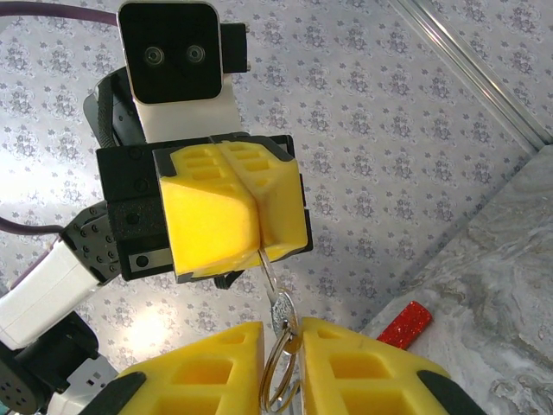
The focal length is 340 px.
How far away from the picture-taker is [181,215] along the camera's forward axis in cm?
10.8

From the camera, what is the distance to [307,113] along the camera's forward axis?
695 mm

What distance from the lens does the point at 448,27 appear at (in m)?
0.66

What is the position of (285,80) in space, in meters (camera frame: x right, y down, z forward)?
(0.016, -0.261, 0.691)

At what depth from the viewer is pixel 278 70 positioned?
68.9 cm

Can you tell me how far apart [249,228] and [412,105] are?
27.78 inches

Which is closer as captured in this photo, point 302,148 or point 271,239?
point 271,239

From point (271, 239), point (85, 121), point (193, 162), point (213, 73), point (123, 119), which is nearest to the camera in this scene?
point (271, 239)

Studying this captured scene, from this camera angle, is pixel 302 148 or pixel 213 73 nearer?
pixel 213 73

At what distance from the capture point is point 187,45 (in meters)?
0.15

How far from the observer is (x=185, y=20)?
0.15 meters

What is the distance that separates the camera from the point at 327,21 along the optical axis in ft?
2.25

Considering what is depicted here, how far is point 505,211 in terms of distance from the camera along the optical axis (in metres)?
0.59

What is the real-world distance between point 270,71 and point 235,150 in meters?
0.60

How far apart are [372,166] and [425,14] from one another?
0.32 metres

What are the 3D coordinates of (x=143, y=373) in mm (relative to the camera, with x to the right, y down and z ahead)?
(-26, 32, 64)

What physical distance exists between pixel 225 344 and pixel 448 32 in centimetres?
78.4
